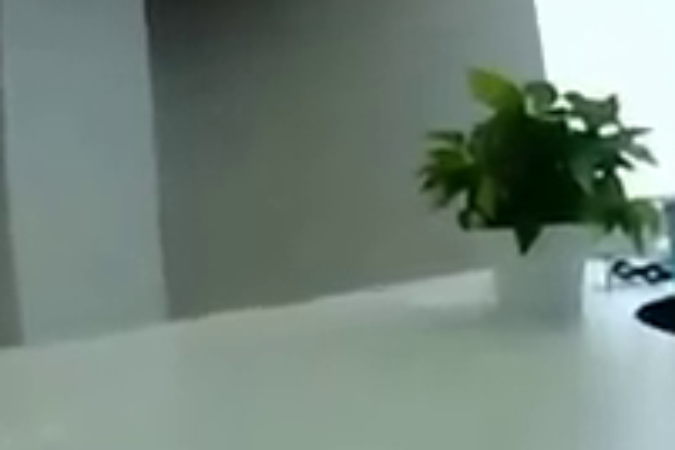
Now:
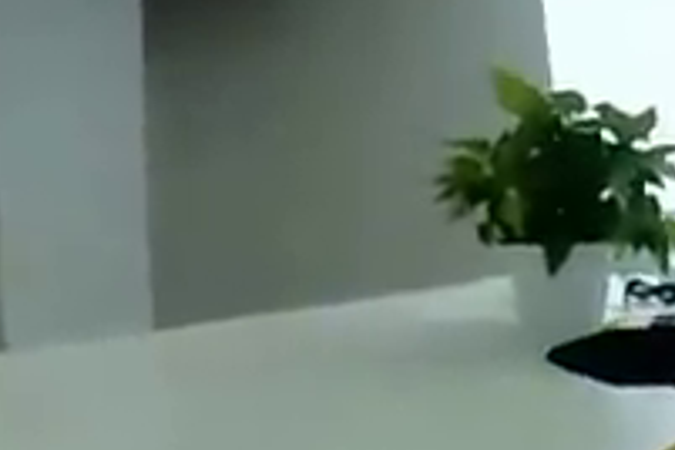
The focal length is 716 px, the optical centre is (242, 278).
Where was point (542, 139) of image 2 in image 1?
[513, 128]
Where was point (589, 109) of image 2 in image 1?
[559, 98]
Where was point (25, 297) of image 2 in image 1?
[41, 302]
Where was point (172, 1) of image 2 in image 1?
[176, 11]
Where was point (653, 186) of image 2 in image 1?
[621, 168]
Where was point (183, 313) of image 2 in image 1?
[190, 310]
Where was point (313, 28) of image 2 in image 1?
[314, 33]
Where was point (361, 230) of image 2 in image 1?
[366, 228]
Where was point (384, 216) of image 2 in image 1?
[388, 214]
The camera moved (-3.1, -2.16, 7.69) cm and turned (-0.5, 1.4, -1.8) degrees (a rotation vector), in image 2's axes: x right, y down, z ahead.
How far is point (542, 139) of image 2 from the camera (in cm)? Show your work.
In image 1: (513, 128)
Lens distortion: too large to triangulate
Estimated depth: about 86.6 cm
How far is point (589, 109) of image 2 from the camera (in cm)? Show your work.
In image 1: (559, 98)
Lens distortion: too large to triangulate
Estimated depth: about 91.5 cm
